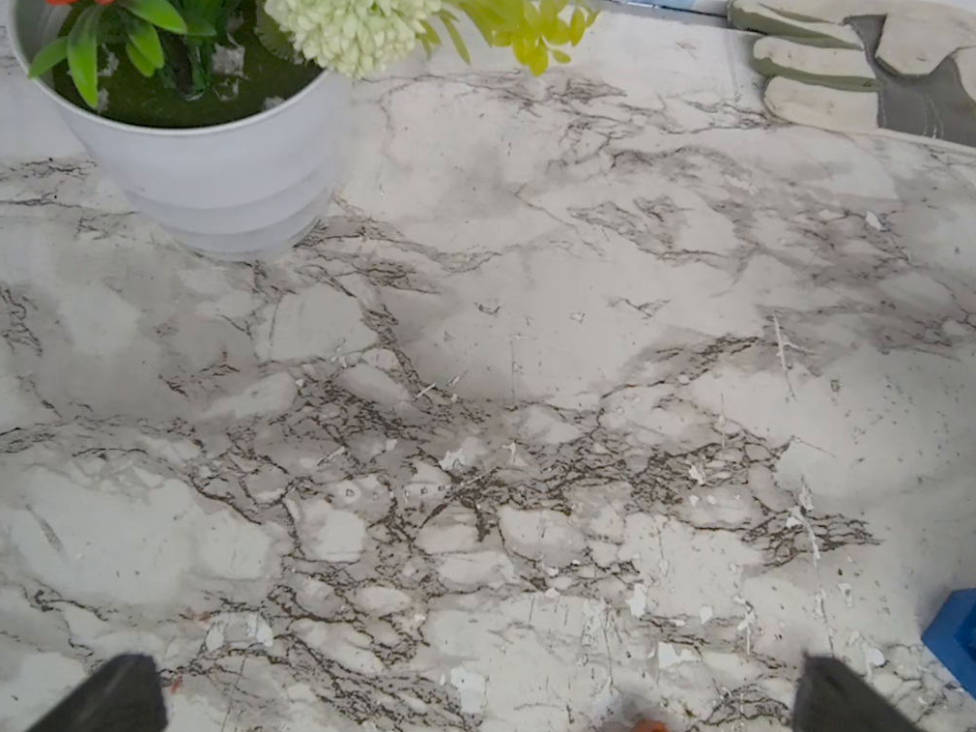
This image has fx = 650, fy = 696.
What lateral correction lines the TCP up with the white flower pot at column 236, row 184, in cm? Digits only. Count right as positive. -9.1
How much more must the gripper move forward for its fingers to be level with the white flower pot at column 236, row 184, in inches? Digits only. 7.4
